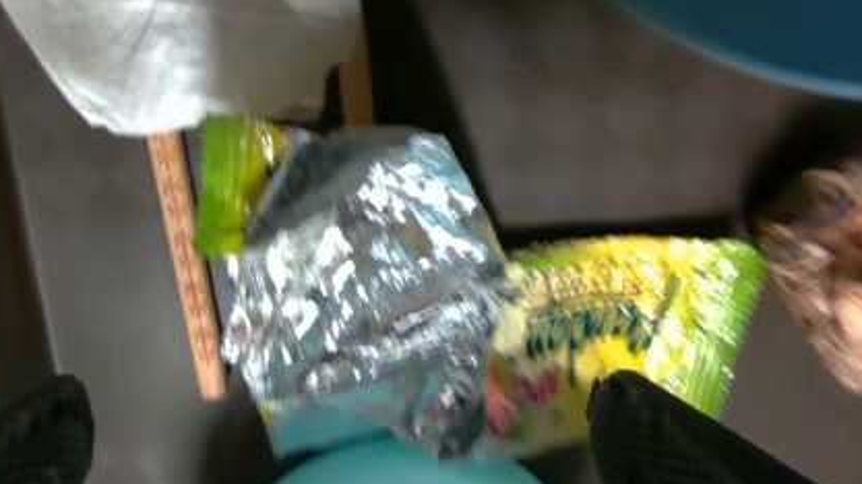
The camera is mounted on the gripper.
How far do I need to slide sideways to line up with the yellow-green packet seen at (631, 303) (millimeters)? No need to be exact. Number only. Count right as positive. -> +75
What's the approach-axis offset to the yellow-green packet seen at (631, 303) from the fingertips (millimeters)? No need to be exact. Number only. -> 69
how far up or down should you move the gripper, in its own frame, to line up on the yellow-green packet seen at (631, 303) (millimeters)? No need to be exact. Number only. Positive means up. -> -34
